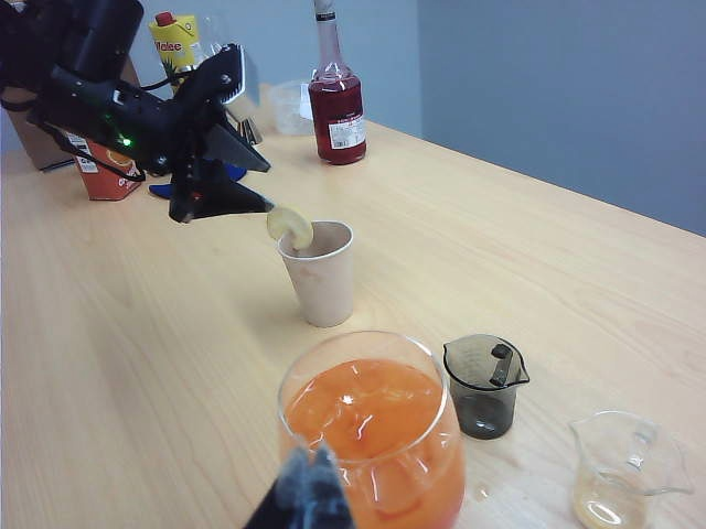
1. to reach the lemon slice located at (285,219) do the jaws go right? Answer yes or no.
no
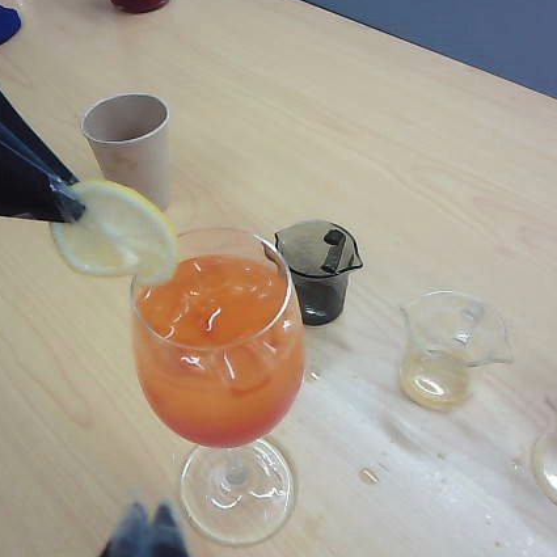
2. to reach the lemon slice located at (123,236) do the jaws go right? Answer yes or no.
no
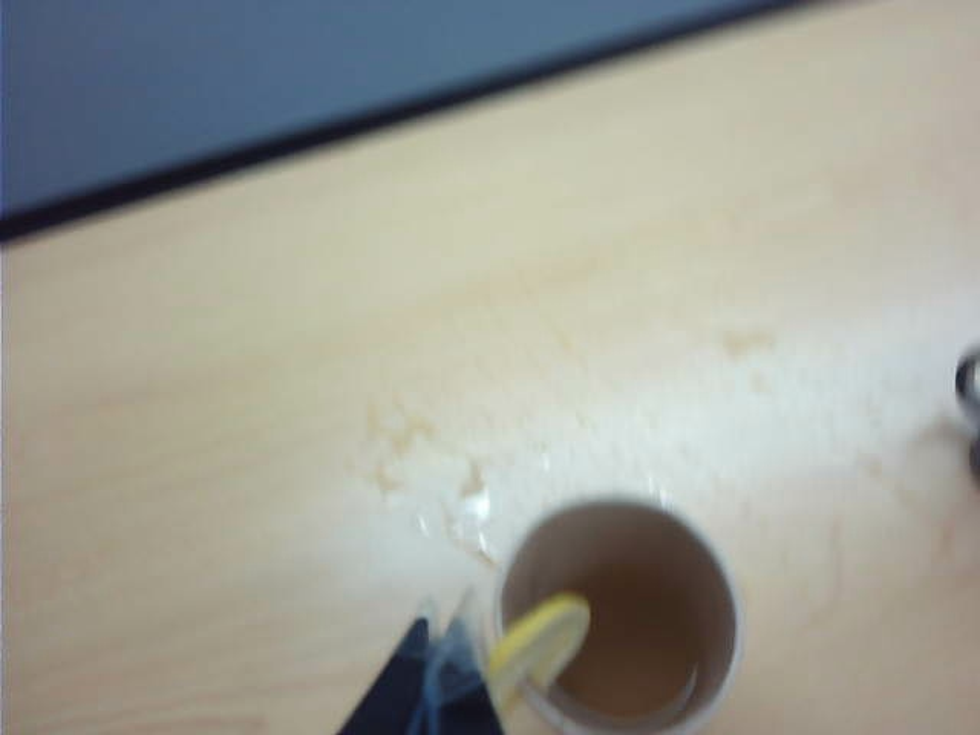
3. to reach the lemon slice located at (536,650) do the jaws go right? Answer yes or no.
yes
